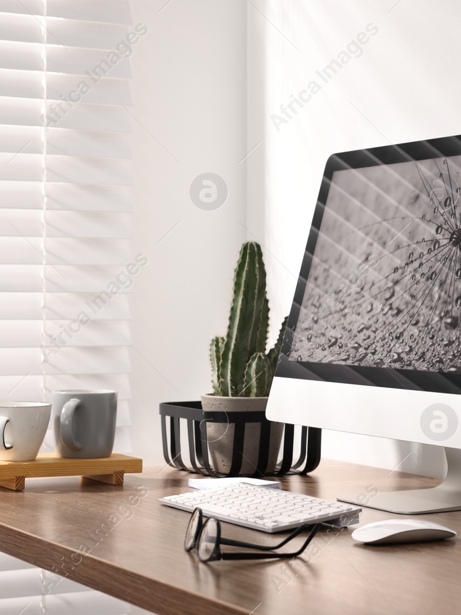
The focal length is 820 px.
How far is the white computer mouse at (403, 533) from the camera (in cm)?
83.6
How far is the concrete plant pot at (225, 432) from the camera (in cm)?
131.3
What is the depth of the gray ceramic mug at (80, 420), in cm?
124.3
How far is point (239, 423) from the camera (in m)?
1.319
